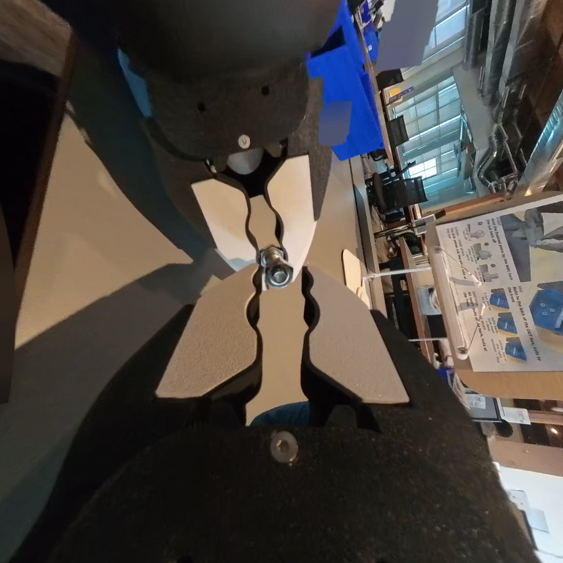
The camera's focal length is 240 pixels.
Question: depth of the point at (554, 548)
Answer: 4304 millimetres.

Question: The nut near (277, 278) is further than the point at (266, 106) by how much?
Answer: 28 millimetres.

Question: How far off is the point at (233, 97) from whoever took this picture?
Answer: 106 millimetres.

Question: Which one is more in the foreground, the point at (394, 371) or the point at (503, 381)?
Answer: The point at (394, 371).

